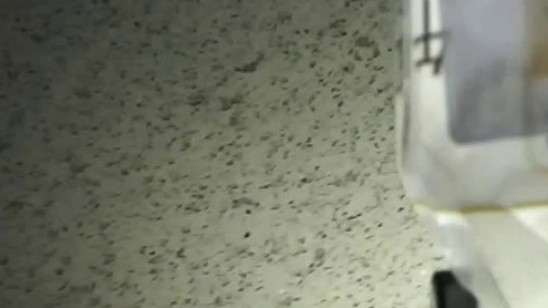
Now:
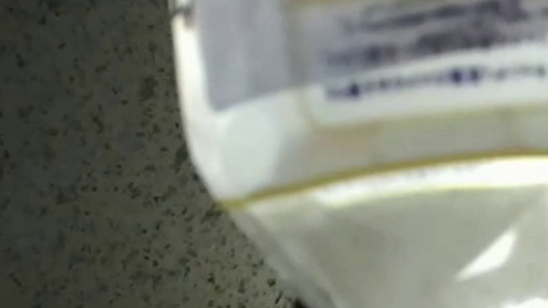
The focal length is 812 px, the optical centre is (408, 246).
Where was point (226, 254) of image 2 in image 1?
[22, 240]
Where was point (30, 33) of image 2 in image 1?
out of view
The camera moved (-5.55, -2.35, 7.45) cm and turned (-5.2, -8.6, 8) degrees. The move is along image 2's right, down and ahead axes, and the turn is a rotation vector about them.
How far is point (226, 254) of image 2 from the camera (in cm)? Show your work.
Match in image 1: (22, 240)
Lens distortion: small
Without the rotation = (22, 240) rotated by (5.2, 8.6, -8) degrees = (159, 211)
Disparity in x = 159 − 226 = -67 px
Pixels from centre = 159 − 408 = -249 px
Depth = (focal length × move right − pixels from centre × move ahead) ÷ disparity = (812 × (-5.55) − (-249) × 7.45) ÷ (-67) = (-4506.6 − (-1855.05)) ÷ (-67) = -2651.55 ÷ (-67) = 39.6 cm
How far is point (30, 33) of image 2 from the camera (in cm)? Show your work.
Match in image 1: out of view, so can't triangulate
Depth by eye ≈ 40.5 cm
